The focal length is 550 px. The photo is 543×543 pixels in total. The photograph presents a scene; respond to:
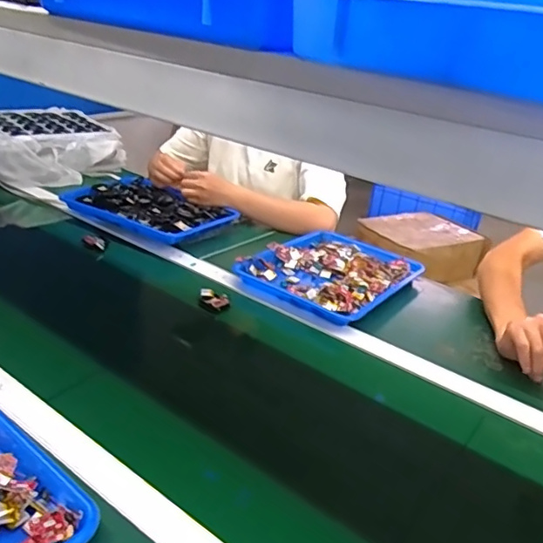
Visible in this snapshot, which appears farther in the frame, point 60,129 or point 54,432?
point 60,129

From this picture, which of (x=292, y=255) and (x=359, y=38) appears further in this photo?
(x=292, y=255)

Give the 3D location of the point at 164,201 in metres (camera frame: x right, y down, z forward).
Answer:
(-0.223, -0.143, 1.119)

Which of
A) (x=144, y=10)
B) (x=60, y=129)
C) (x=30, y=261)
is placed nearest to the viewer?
(x=144, y=10)

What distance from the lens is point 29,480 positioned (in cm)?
49.8

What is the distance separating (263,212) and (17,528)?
819 mm

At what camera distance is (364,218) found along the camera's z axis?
100.90 inches

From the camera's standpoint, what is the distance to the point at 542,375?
2.501 ft

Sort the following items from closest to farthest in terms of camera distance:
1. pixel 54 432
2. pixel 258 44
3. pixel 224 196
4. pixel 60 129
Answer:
pixel 258 44 < pixel 54 432 < pixel 224 196 < pixel 60 129

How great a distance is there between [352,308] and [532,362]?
0.854 feet

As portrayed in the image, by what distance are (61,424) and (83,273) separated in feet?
4.57

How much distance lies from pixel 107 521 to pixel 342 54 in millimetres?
425

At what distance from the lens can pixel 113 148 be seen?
4.358ft

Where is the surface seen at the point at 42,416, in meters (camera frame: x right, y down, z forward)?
(-0.264, 0.166, 0.609)

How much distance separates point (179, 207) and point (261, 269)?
9.96 inches

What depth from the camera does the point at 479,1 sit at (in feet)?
0.74

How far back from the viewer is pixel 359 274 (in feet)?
3.14

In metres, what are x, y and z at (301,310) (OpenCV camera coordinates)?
(0.045, 0.063, 0.876)

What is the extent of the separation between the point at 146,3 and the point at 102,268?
166.1 cm

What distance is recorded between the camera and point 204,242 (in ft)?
3.64

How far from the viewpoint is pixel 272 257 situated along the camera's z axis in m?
1.00

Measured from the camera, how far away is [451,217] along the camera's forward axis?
275.9 cm
